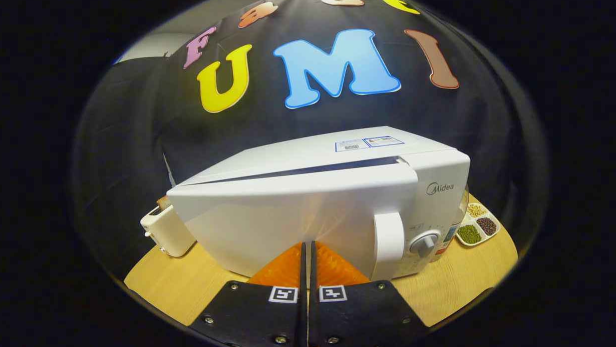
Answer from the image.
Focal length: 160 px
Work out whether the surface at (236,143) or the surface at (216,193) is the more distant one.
The surface at (236,143)
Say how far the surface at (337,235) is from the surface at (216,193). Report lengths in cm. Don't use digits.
Twelve centimetres
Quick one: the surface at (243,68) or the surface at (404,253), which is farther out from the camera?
The surface at (243,68)
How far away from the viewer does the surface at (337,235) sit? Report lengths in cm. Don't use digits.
Thirteen centimetres
